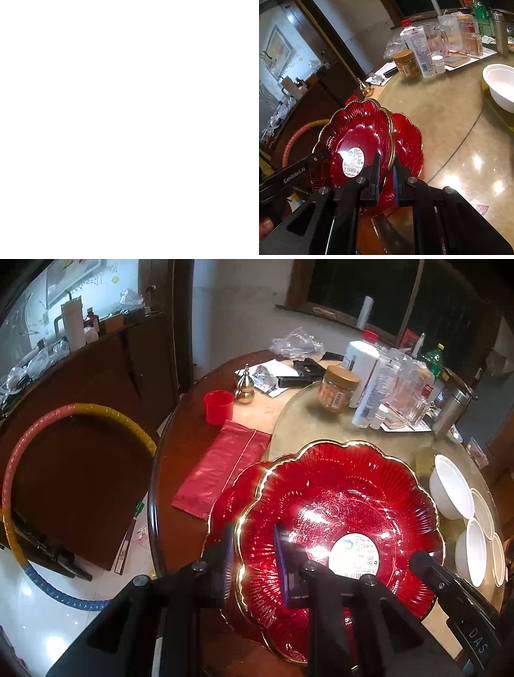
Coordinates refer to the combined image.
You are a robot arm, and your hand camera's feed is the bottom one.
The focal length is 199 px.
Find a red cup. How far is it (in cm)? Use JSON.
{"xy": [219, 408], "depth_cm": 31.1}
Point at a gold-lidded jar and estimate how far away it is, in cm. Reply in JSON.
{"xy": [337, 389], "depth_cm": 31.9}
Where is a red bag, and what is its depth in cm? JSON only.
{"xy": [222, 465], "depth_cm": 26.9}
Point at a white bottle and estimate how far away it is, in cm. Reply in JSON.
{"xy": [361, 371], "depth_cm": 30.4}
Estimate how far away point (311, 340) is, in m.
0.530
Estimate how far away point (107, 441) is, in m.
0.688
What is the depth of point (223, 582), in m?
0.074
